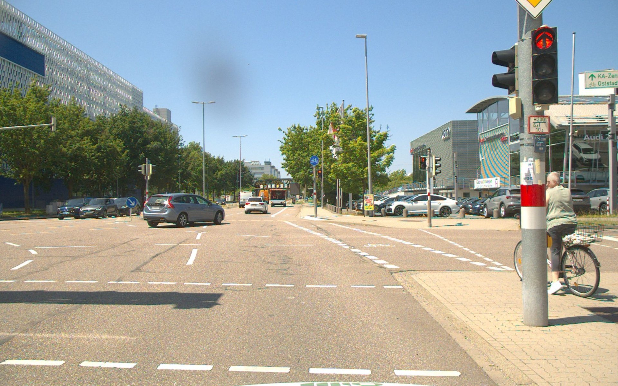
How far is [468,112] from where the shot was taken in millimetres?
66428

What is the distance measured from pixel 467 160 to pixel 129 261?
69814 millimetres

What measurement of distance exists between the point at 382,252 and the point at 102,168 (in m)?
59.8

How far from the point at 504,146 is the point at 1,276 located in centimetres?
5367

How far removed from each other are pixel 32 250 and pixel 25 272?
4.49 m

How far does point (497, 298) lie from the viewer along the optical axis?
7395 millimetres

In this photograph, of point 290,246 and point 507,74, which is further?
point 290,246

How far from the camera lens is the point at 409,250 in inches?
527

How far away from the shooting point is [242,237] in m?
17.6

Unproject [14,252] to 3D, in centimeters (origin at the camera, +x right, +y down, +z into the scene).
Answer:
(-768, 154, 1331)

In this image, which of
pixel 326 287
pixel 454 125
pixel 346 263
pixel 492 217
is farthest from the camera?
pixel 454 125

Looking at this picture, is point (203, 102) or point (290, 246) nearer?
point (290, 246)

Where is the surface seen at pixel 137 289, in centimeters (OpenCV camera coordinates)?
(-272, 146, 799)

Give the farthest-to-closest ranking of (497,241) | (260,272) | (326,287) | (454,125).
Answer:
1. (454,125)
2. (497,241)
3. (260,272)
4. (326,287)

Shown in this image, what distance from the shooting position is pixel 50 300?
7057 mm

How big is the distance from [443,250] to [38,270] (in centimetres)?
927

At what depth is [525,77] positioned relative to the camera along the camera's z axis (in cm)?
591

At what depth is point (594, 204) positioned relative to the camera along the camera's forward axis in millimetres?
29213

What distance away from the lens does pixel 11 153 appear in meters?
52.5

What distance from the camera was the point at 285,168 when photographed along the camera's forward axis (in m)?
68.1

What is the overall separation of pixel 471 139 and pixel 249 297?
72677 millimetres

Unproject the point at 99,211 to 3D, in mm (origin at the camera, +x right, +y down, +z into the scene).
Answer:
(-15302, 1439, 37114)

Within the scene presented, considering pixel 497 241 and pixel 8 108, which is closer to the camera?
pixel 497 241
